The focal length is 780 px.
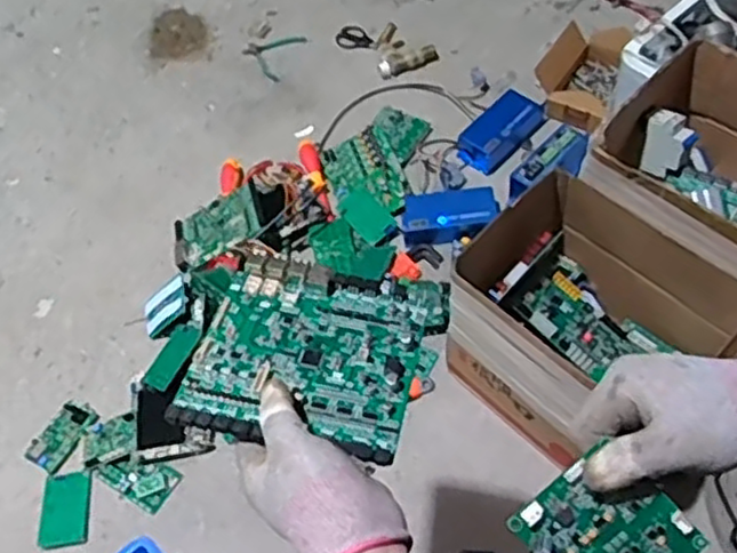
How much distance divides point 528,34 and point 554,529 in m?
1.240

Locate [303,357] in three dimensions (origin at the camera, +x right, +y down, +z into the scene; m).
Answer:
(-0.047, 0.058, 0.566)

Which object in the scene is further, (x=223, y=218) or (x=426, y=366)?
(x=223, y=218)

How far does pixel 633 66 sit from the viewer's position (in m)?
1.168

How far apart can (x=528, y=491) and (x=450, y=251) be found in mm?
401

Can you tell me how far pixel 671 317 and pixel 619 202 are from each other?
186 mm

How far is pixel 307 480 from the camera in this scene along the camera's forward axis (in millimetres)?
460

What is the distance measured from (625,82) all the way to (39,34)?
1.209 m

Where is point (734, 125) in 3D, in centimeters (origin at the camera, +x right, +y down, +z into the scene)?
(50.1, -20.8, 104.0)

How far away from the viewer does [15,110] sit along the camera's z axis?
155.5 centimetres

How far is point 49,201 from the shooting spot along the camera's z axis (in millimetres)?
1435

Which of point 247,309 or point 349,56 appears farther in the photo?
point 349,56

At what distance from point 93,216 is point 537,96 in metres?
0.822

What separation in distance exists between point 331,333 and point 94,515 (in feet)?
2.191

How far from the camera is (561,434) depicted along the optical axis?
0.958 metres

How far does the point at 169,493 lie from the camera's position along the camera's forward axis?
1.082m

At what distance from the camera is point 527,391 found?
950 mm

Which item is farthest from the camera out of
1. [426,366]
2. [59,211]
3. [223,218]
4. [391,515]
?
[59,211]

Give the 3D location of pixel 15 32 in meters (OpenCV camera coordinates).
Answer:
(-0.742, -0.514, 1.684)

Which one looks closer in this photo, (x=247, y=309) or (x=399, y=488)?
(x=247, y=309)

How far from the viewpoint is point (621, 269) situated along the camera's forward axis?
40.78 inches

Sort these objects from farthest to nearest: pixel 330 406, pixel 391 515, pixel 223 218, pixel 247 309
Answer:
pixel 223 218, pixel 247 309, pixel 330 406, pixel 391 515

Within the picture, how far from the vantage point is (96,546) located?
1053 millimetres
